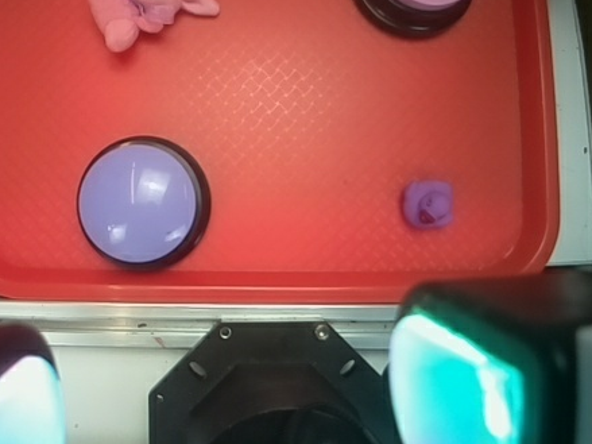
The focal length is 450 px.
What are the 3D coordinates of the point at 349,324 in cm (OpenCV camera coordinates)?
(3.6, 6.7, 30.3)

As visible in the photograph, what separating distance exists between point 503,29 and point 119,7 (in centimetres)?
26.9

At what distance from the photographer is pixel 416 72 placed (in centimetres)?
31.6

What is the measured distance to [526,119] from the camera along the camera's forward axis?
326mm

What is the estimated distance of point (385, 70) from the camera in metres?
0.31

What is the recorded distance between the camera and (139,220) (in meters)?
0.26

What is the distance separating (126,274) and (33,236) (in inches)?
2.66

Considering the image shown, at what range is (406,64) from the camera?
0.32 metres

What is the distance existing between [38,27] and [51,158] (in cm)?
9.3

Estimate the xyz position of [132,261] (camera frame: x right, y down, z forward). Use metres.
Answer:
(-0.096, 0.024, 0.257)

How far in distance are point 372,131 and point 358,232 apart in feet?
0.23

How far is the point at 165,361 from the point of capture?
28.7cm

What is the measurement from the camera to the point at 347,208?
1.009 feet

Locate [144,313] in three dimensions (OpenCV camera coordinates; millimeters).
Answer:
(-98, 61, 285)

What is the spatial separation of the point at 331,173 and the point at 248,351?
12.7 cm

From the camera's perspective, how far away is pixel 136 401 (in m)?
0.28

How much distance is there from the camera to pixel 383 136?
0.31 m

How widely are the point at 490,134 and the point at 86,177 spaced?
27.3 cm
